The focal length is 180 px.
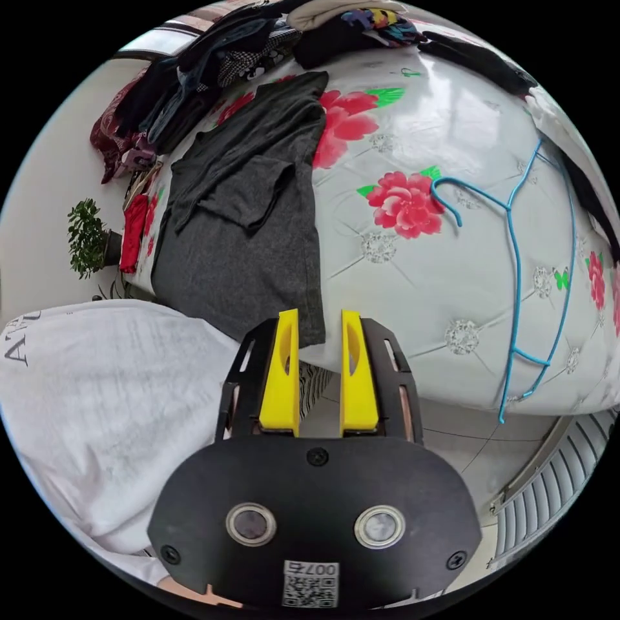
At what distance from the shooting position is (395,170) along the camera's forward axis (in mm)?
141

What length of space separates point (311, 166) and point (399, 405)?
0.831ft

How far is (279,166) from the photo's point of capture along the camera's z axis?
192mm

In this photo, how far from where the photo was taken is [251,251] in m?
0.223

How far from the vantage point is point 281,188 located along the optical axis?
0.655ft

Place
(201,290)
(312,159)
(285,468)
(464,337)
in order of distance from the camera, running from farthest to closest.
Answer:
(201,290) > (312,159) > (464,337) > (285,468)

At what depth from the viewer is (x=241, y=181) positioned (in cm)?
23.2

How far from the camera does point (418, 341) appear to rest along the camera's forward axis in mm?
149

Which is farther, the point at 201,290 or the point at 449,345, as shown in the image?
the point at 201,290

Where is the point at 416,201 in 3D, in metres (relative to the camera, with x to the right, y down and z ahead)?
(0.101, -0.110, 0.138)

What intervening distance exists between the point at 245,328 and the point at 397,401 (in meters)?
0.213

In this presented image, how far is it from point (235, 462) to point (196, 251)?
1.179 feet

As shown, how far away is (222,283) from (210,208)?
0.495 feet

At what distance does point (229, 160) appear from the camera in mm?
242

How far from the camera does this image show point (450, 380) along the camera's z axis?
139 millimetres

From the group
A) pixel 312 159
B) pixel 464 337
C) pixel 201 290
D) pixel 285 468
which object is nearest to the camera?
pixel 285 468

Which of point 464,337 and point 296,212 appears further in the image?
point 296,212

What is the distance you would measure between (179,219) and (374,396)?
50.5 centimetres

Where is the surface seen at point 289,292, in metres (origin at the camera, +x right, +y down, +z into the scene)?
(-0.025, -0.025, 0.192)

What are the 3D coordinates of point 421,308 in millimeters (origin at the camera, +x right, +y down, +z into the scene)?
(98, -7, 146)

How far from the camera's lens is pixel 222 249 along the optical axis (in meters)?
0.253

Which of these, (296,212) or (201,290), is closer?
(296,212)
